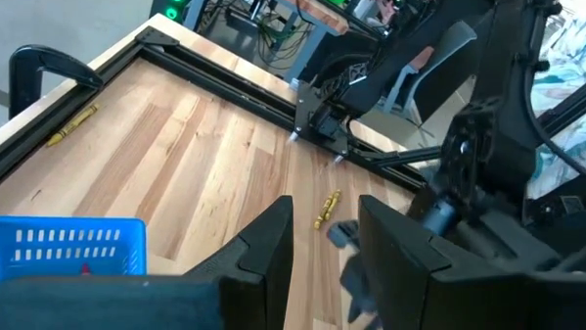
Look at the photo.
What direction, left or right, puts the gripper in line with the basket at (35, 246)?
left

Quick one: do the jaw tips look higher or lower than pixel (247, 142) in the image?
lower

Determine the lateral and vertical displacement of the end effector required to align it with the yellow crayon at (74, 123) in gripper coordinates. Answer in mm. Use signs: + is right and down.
(-291, 40)

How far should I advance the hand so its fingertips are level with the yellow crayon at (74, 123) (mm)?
283

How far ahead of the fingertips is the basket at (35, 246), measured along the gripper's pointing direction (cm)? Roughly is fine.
13

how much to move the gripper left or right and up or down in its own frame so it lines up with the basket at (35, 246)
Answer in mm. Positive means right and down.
(-237, 109)

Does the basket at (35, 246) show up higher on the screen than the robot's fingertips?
no

